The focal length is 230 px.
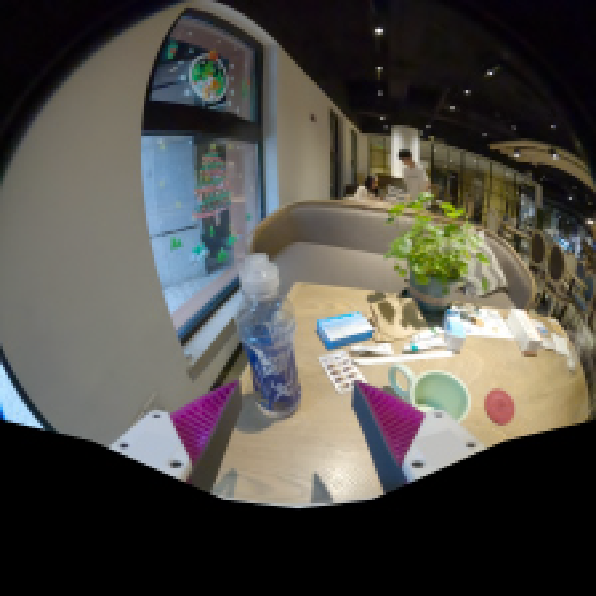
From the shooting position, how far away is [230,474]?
0.770 feet

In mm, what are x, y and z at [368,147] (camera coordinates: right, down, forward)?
(1852, -4000, 5095)

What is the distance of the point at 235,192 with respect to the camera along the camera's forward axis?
138.9cm

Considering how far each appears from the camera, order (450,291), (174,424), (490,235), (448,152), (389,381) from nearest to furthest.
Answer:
(174,424)
(389,381)
(450,291)
(490,235)
(448,152)

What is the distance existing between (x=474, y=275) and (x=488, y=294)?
168 mm

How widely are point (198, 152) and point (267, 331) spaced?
1.165 m

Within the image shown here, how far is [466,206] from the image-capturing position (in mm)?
4586

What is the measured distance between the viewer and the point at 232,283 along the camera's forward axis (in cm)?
153.0

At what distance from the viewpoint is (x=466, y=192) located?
4.437 metres

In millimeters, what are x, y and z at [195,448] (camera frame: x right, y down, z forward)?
(-42, 62, 72)

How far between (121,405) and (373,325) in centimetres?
82.4

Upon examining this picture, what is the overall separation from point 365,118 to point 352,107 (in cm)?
99.9

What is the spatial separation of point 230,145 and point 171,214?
0.651 meters

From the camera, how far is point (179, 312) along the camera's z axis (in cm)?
110.6

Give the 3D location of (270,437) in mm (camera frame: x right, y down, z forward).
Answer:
(-43, 207, 294)

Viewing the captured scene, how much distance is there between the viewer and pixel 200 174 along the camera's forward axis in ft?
3.376

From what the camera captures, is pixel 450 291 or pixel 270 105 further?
pixel 270 105

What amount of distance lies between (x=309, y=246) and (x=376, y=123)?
5095 millimetres

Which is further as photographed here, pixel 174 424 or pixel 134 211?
pixel 134 211

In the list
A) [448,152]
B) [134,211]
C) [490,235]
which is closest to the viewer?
[134,211]

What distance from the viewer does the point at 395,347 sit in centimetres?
45.6

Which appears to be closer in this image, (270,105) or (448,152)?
(270,105)

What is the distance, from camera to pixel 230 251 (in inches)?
57.90
